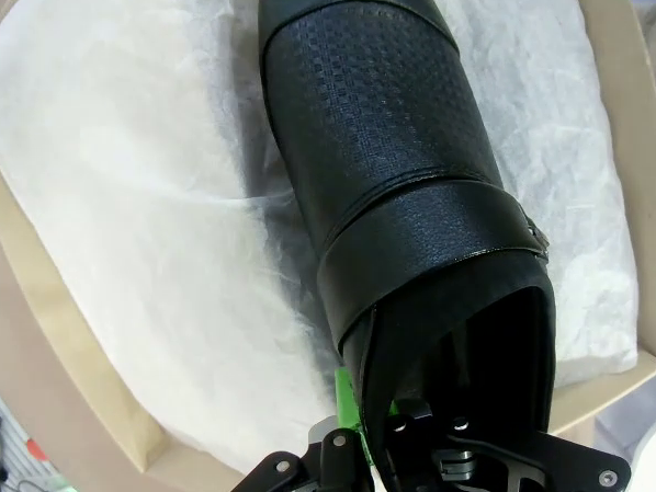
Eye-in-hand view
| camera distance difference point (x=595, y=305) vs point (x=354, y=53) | 7.6 centimetres. |
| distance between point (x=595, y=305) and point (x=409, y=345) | 15.9 centimetres. |
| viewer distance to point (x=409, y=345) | 9.1 centimetres. |
